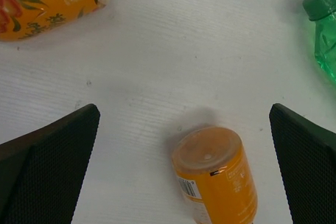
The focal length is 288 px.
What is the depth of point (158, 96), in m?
0.26
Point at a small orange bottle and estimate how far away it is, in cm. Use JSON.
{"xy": [215, 189], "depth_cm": 21.9}
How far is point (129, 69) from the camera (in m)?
0.25
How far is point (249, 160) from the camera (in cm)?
29.6
